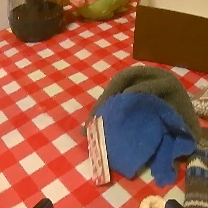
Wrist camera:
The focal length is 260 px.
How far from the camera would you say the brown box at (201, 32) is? 17.2 in
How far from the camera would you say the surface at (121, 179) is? 12.8 in
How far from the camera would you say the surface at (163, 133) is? 14.1 in
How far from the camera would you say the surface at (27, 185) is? 12.3 in
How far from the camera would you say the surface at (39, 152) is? 13.9 in
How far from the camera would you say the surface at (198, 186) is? 11.6 in
